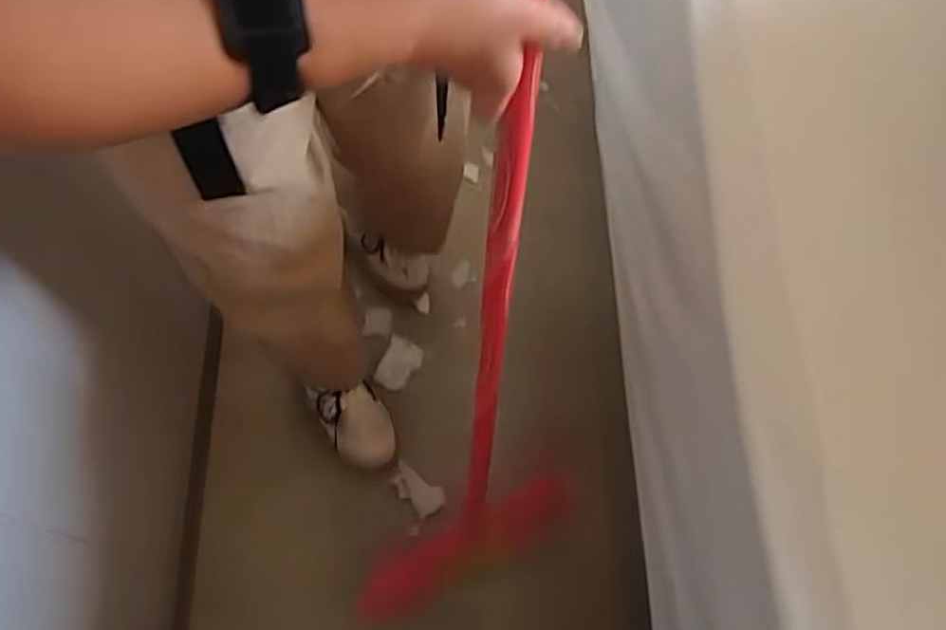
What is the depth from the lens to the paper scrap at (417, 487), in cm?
106.7
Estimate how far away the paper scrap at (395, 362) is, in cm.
113.7
